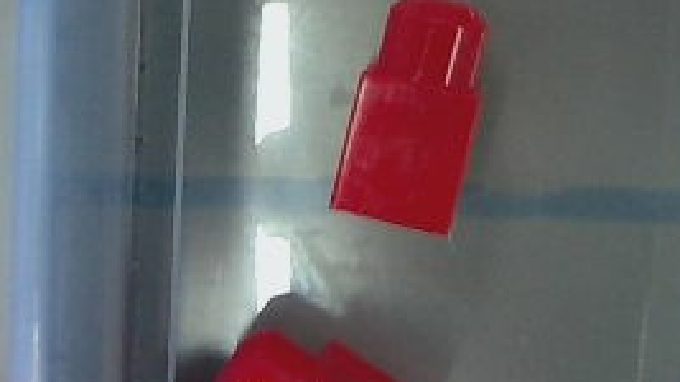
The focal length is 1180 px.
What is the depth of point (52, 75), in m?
0.29
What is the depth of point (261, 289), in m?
0.34
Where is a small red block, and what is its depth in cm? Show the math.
Location: (416, 108)
Edges: (389, 220), (445, 0)
Size in pixels = √((445 - 389)² + (220 - 0)²) = 227 px
Real size ≈ 5.7 cm
Distance = focal length × real size / size in pixels = 1180 × 5.7 / 227 = 29.6 cm
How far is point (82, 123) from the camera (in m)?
0.31
